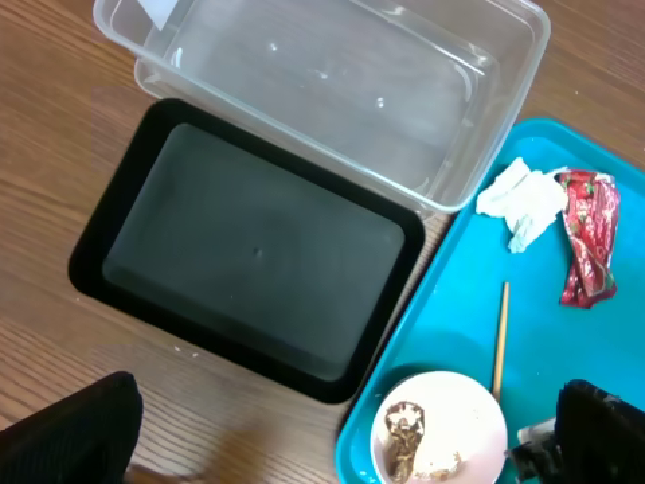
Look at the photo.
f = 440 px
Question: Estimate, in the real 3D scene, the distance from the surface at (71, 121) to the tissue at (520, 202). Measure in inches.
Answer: 16.9 in

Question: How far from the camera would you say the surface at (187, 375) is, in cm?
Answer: 41.1 cm

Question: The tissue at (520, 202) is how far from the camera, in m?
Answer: 0.401 m

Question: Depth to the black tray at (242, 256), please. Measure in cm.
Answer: 41.8 cm

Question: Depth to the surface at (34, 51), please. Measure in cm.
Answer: 42.8 cm

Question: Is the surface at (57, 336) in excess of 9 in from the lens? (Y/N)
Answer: Y

